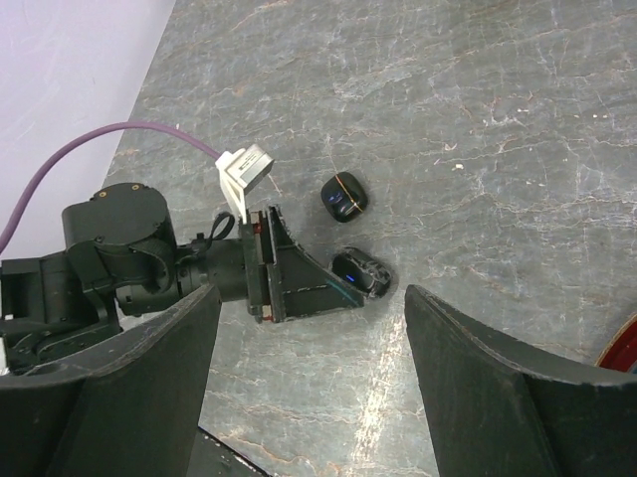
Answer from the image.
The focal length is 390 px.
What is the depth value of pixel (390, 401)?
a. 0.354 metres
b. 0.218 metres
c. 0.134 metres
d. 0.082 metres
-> a. 0.354 metres
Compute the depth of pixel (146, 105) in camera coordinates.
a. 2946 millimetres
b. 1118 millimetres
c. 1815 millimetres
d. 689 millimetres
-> d. 689 millimetres
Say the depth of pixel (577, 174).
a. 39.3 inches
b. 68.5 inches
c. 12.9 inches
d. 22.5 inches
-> c. 12.9 inches
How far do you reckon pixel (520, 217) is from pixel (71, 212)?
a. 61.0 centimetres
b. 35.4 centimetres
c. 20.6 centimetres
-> b. 35.4 centimetres
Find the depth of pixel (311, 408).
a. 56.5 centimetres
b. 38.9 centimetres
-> b. 38.9 centimetres
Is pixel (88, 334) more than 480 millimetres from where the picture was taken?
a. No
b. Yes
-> a. No
